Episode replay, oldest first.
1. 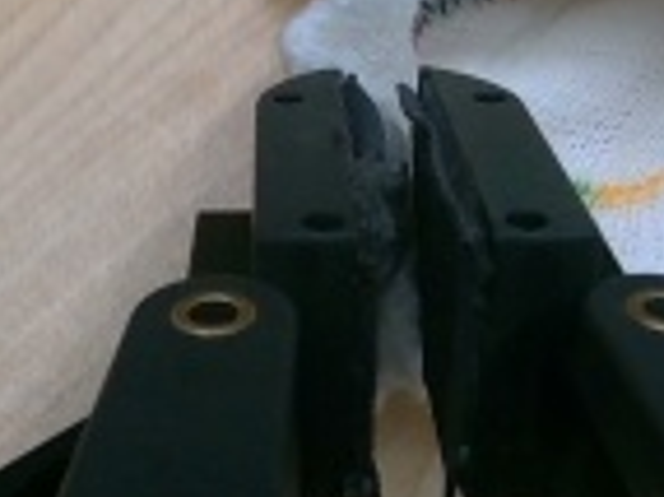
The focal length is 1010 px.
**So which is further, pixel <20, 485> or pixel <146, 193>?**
pixel <146, 193>

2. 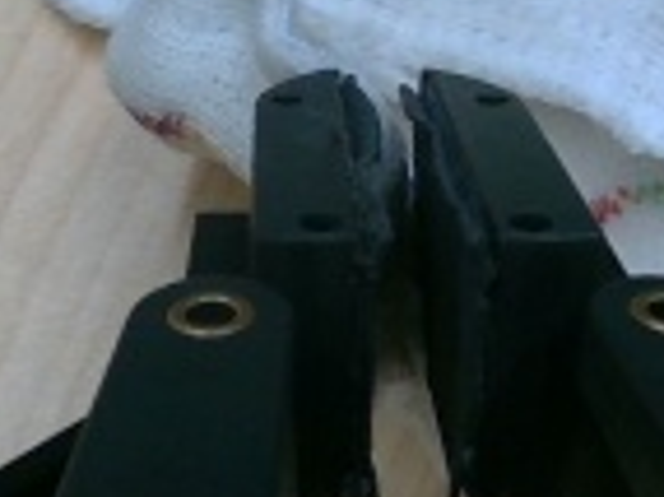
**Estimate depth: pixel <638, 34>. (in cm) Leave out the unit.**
12.1

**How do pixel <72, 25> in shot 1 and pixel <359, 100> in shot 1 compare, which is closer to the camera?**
pixel <359, 100> in shot 1

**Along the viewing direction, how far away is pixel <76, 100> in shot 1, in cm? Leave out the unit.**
13.6

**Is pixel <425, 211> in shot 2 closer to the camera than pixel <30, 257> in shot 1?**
Yes.

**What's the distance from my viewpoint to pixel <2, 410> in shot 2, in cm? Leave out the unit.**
14.4

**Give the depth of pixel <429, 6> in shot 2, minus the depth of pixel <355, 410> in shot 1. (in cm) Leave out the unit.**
4.0

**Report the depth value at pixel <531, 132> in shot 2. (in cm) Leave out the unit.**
9.8

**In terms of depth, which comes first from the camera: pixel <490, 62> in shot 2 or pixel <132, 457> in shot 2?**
pixel <132, 457> in shot 2

